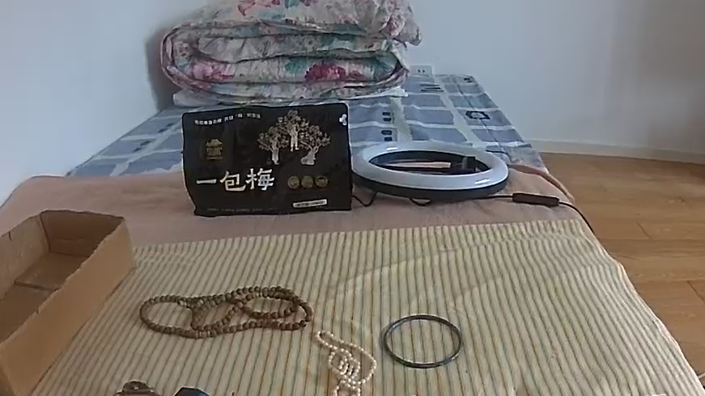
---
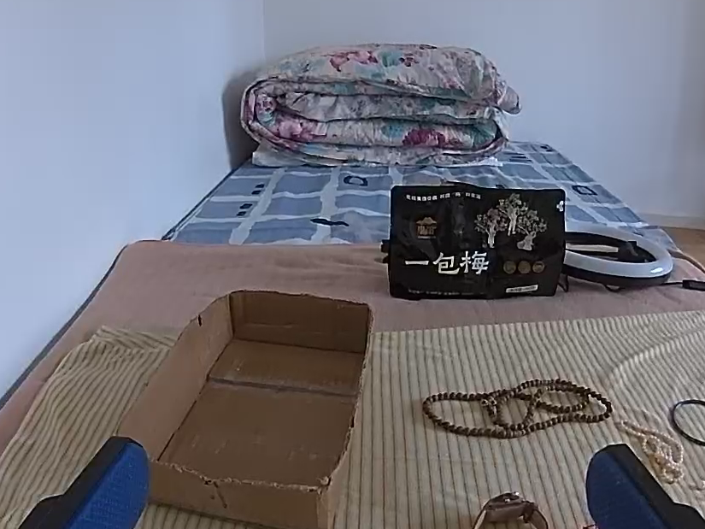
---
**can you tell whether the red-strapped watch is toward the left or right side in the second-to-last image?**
left

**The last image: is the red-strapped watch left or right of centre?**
right

